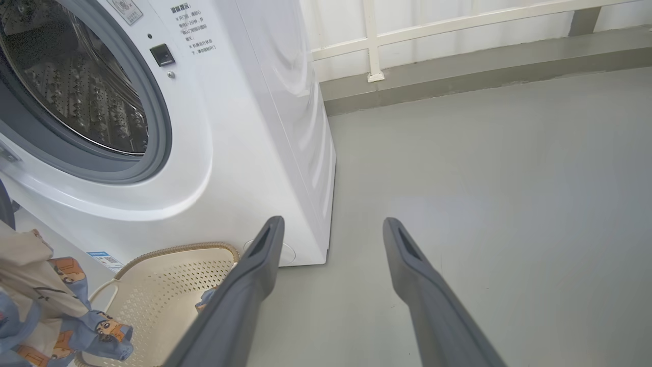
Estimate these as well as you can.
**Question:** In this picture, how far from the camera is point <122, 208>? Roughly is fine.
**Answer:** 46 cm.

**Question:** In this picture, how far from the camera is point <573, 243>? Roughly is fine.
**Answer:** 43 cm.

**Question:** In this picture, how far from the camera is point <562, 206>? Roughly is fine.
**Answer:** 49 cm.

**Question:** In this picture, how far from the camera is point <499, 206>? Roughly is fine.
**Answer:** 53 cm.

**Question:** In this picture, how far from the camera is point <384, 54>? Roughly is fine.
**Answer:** 109 cm.

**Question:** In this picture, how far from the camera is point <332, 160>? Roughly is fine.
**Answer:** 71 cm.

